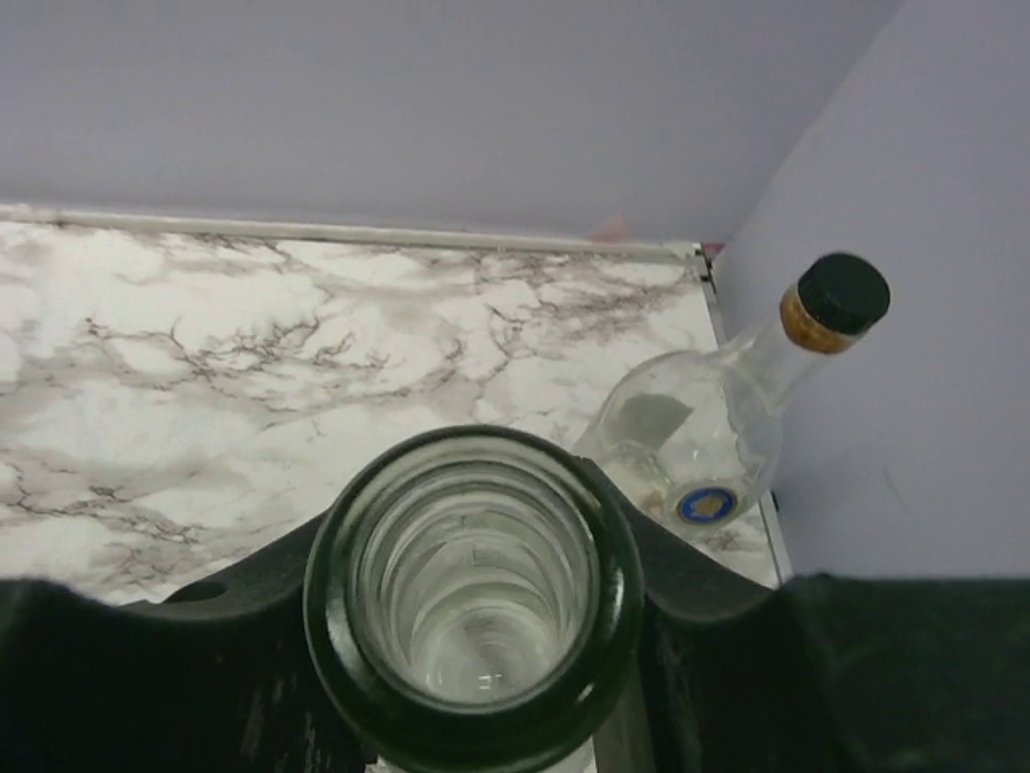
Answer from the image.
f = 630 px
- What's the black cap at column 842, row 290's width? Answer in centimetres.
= 2.7
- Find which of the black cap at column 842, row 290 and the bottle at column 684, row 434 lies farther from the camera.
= bottle
